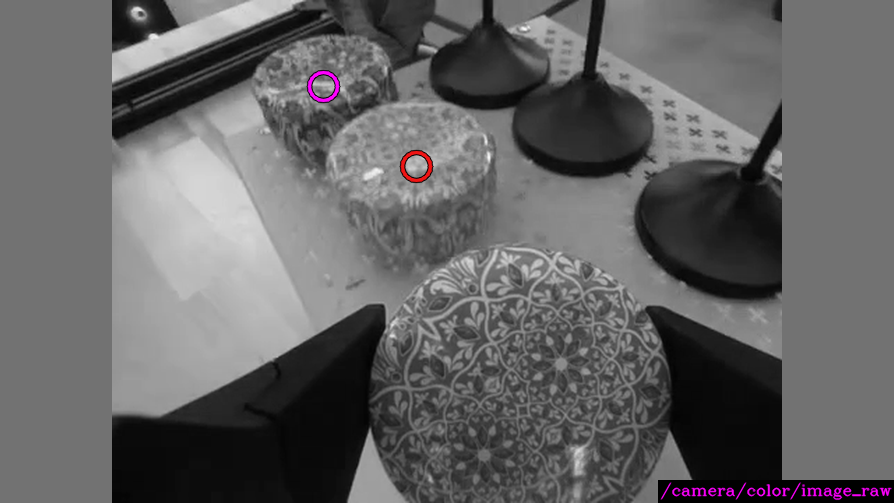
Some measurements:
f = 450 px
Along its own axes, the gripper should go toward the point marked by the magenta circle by 7.6 centimetres to the left and 5.3 centimetres up.
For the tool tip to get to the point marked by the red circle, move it 3.1 centimetres to the left, 2.7 centimetres up and 5.9 centimetres forward.
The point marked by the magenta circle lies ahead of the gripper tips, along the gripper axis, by 10.7 centimetres.
